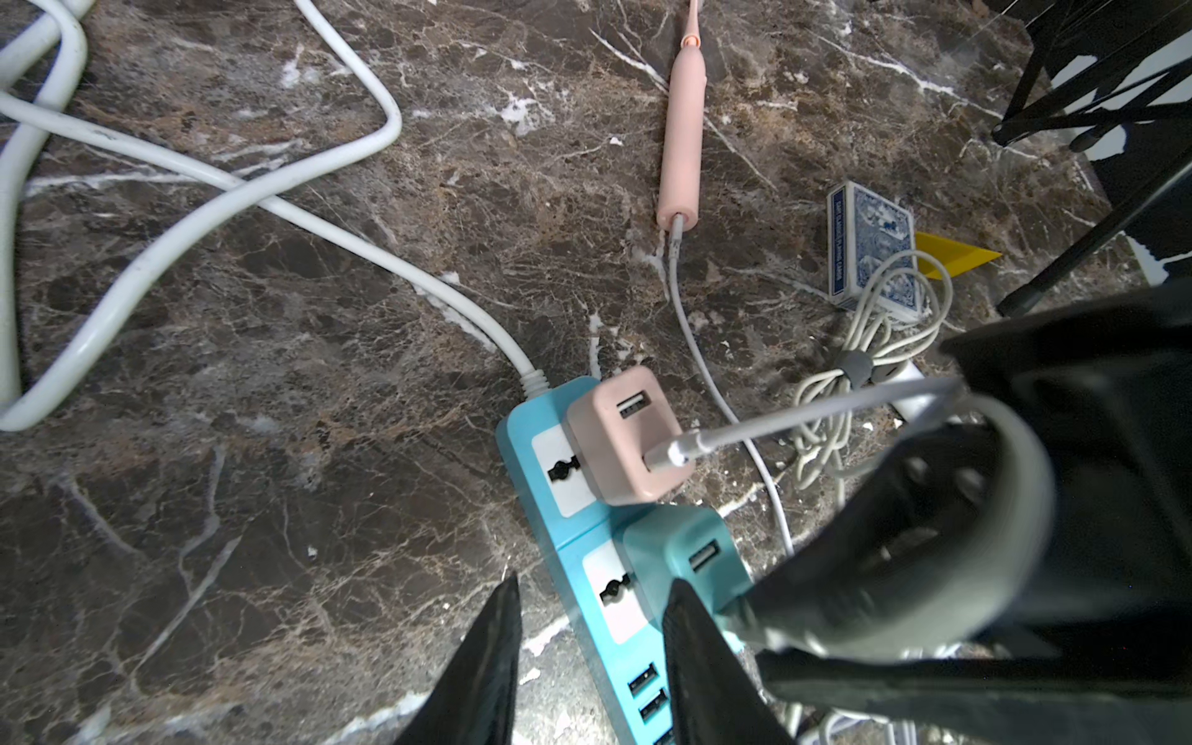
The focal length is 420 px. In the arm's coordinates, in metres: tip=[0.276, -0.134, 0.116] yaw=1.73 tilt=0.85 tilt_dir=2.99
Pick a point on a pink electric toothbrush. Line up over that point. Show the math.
Pink electric toothbrush: at (689, 79)
Going straight down, the gripper lands at: (510, 557)
Gap right in the picture: about 0.100 m
Gap up in the picture: about 0.278 m
Picture right, in the arm's axes = (cos(yaw), sin(yaw)) = (cos(1.73), sin(1.73)) = (-0.159, 0.987)
Picture up, in the arm's axes = (-sin(yaw), cos(yaw)) = (-0.987, -0.159)
Move = gap right * picture right + gap up * picture up = 0.100 * (-0.159, 0.987) + 0.278 * (-0.987, -0.159) = (-0.290, 0.054) m
New position = tip + move = (0.276, -0.134) + (-0.290, 0.054) = (-0.014, -0.080) m
Distance to move = sqrt((-0.290)^2 + 0.054^2) = 0.295 m
Already lined up (within 0.02 m)? 0.295 >= 0.02, so no
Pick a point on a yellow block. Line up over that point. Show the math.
Yellow block: at (962, 257)
Going straight down, the gripper lands at: (510, 557)
Gap right in the picture: about 0.318 m
Gap up in the picture: about 0.185 m
Picture right, in the arm's axes = (cos(yaw), sin(yaw)) = (cos(1.73), sin(1.73)) = (-0.159, 0.987)
Picture up, in the arm's axes = (-sin(yaw), cos(yaw)) = (-0.987, -0.159)
Move = gap right * picture right + gap up * picture up = 0.318 * (-0.159, 0.987) + 0.185 * (-0.987, -0.159) = (-0.233, 0.284) m
New position = tip + move = (0.276, -0.134) + (-0.233, 0.284) = (0.043, 0.150) m
Distance to move = sqrt((-0.233)^2 + 0.284^2) = 0.367 m
Already lined up (within 0.02 m)? 0.367 >= 0.02, so no
